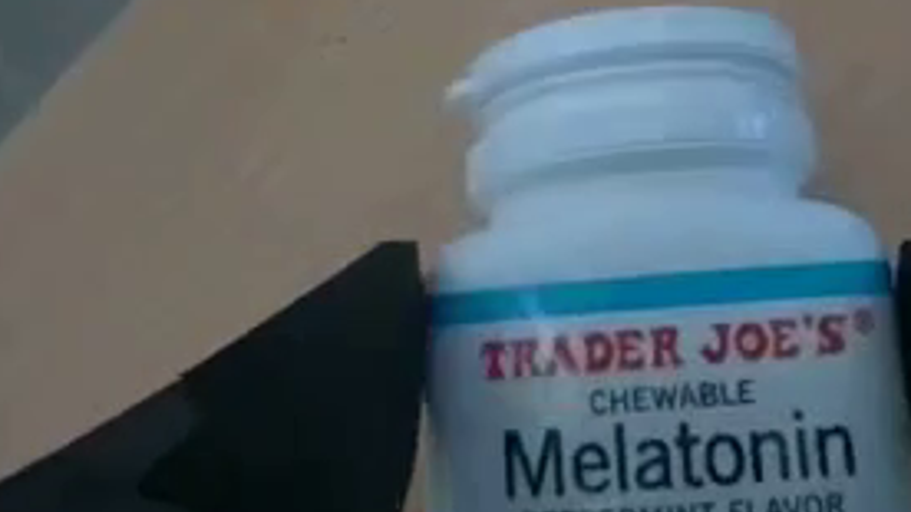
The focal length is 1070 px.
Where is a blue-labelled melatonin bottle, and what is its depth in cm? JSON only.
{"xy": [678, 398], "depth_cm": 8.9}
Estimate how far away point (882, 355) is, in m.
0.095
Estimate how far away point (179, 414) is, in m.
0.070
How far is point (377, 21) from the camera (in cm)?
15.4
